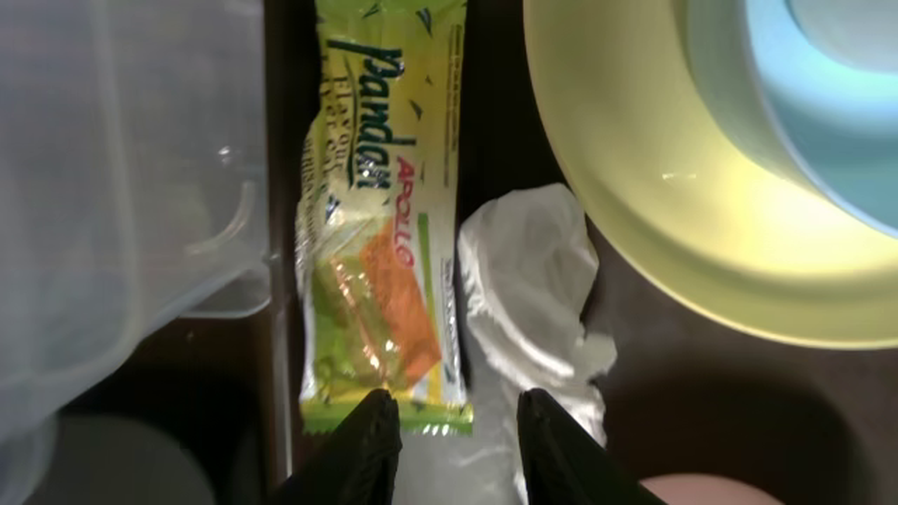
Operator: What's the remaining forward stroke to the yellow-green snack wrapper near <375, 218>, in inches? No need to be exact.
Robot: Roughly 2 in.
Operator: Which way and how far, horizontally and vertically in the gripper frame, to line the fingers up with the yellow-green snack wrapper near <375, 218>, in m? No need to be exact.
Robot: Move 0.02 m left and 0.02 m up.
